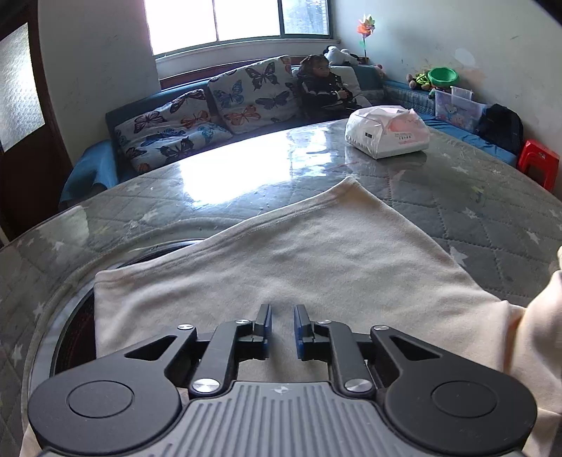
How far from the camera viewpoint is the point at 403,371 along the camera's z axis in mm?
62

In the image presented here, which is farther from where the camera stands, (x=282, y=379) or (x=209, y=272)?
(x=209, y=272)

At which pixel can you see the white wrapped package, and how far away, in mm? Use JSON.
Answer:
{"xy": [388, 132], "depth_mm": 334}

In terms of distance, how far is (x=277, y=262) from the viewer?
21.3cm

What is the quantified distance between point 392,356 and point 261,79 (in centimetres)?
184.9

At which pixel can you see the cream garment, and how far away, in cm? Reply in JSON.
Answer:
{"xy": [281, 267], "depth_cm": 20.9}

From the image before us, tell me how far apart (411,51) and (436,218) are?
2493 millimetres

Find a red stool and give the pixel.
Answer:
[539,162]

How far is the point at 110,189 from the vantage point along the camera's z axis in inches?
14.61

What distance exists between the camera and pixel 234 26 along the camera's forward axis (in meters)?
1.884

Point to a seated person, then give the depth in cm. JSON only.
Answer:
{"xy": [325, 86], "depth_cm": 156.7}

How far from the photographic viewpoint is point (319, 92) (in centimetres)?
153.3

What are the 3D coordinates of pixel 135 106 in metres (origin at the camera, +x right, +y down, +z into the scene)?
(-0.939, -0.898, 1.300)

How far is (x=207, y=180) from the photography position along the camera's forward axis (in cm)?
34.0

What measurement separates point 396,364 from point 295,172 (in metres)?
0.296

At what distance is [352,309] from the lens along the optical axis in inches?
6.75

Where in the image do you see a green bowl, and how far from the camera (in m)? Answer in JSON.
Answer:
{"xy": [443, 76], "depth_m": 1.477}

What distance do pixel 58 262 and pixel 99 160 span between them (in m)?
0.997

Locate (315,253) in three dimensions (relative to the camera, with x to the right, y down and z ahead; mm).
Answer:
(27, 6, 215)

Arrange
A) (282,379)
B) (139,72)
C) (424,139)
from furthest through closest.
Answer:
(139,72) > (424,139) > (282,379)

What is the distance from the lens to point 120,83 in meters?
1.230

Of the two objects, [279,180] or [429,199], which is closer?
[429,199]

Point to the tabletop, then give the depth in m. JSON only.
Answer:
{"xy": [246, 179], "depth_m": 0.329}
